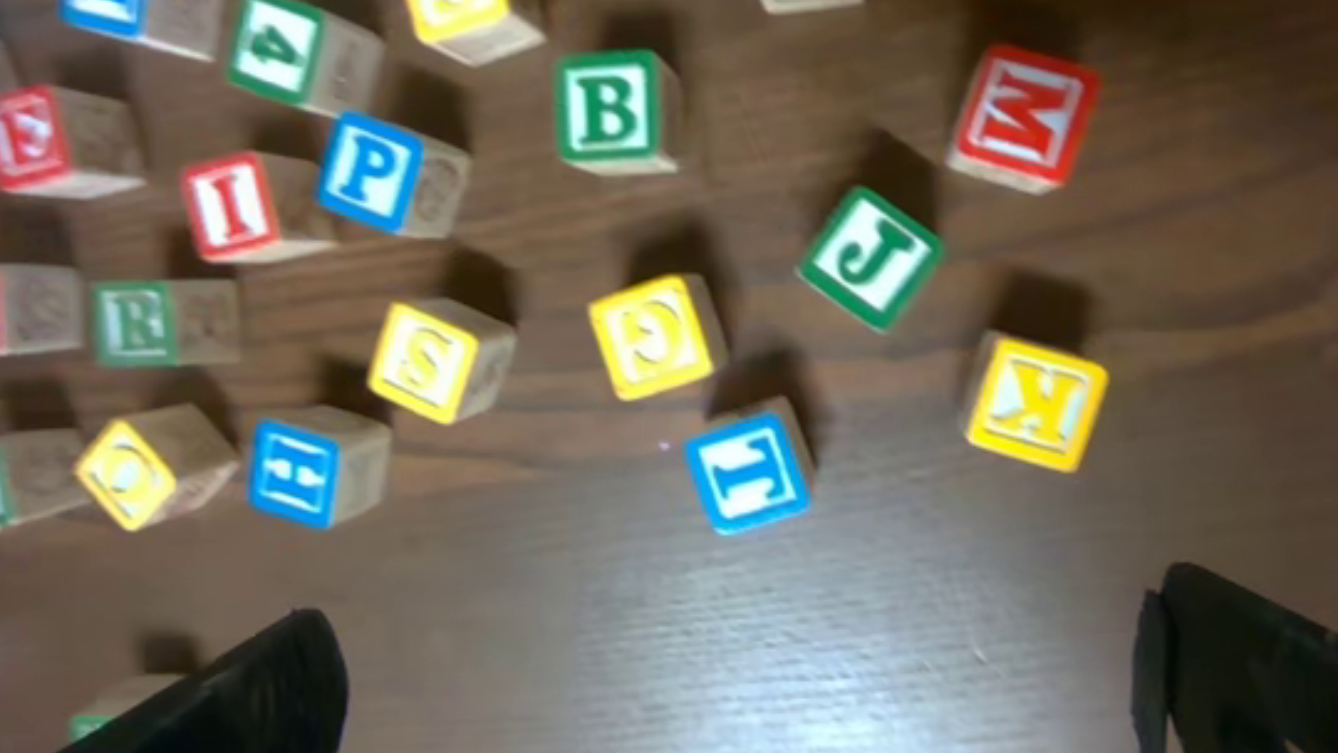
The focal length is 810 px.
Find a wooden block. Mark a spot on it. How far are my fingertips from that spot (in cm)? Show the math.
Where the fingertips would meet: at (721, 660), depth ≈ 9.5 cm
Wooden block: at (154, 466), depth ≈ 27.1 cm
Forward = object depth - fingertip depth = 27.1 - 9.5 = 17.6 cm
Right of the fingertips ≈ -19.3 cm
Down from the fingertips ≈ 0.0 cm
Total distance = √(forward² + right² + down²) = √(17.6² + (-19.3)² + 0.0²) = 26.1 cm
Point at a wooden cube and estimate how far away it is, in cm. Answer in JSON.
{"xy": [261, 221], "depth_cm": 25.3}
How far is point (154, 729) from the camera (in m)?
0.07
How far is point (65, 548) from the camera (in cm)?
32.0
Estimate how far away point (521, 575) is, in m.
0.28
